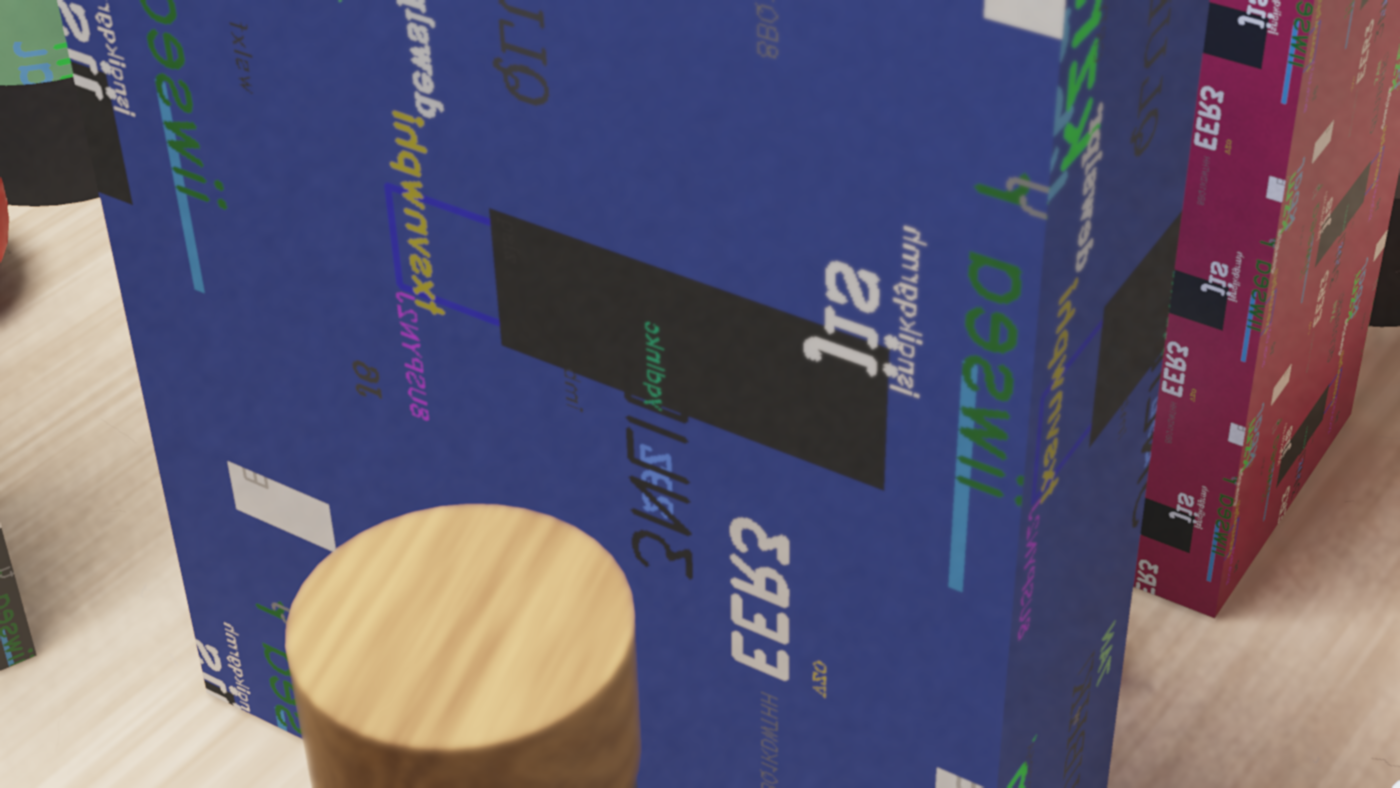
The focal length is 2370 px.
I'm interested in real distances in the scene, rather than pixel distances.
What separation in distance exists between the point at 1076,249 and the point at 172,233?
0.581 feet

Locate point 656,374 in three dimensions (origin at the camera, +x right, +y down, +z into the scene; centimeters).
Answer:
(-0.7, -0.3, 38.0)

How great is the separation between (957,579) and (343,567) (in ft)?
0.571

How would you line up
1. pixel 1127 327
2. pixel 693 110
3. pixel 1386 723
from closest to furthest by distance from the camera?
pixel 693 110 < pixel 1127 327 < pixel 1386 723

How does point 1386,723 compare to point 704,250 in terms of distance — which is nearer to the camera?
point 704,250

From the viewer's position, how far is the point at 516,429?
40.7 centimetres

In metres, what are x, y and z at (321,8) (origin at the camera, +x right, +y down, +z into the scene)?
(-0.060, -0.061, 0.375)

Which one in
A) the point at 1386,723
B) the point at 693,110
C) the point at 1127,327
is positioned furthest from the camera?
the point at 1386,723

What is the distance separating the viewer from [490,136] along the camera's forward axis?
1.214 ft

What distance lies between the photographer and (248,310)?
43.1 centimetres

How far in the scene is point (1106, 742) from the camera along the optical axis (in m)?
0.447

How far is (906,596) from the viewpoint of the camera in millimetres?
377

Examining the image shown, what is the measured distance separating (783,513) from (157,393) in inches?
5.72

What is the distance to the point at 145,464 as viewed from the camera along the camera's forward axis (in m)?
0.580

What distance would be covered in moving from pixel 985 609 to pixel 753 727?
0.065 metres

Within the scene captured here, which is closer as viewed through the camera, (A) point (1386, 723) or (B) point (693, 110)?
(B) point (693, 110)

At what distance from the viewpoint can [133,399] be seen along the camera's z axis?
600 mm

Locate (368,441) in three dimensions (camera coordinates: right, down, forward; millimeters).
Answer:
(-61, 9, 433)

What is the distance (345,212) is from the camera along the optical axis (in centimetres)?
40.0

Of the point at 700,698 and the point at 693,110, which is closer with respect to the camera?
the point at 693,110

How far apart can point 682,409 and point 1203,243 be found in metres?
0.144

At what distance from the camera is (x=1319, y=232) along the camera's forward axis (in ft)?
1.619

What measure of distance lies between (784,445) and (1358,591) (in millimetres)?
216
